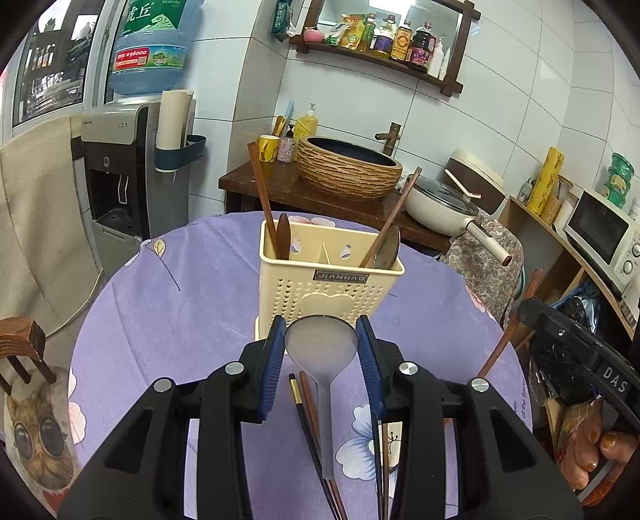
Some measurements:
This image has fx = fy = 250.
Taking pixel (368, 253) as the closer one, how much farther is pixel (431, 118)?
61.2 centimetres
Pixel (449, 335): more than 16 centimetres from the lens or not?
yes
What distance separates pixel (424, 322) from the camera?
39.4 centimetres
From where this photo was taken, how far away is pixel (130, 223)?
66.0 centimetres
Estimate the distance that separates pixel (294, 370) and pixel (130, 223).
77.4 centimetres
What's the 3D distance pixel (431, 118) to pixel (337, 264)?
99.9 centimetres
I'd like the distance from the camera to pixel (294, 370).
28.1 centimetres
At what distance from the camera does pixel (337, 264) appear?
29.9 centimetres
